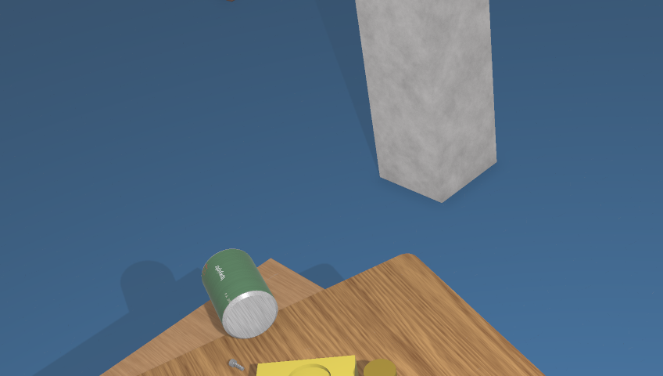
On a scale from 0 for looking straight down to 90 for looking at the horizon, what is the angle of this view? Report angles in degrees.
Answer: 57°
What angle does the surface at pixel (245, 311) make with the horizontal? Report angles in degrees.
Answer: 90°
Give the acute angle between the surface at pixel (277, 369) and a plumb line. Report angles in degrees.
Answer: 90°
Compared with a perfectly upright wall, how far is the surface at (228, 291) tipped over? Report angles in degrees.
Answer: 64°
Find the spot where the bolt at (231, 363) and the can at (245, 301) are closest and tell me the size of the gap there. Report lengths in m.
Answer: 0.032m
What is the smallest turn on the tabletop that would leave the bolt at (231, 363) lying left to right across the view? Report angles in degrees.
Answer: 42°
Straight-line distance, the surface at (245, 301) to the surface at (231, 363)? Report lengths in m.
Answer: 0.078m
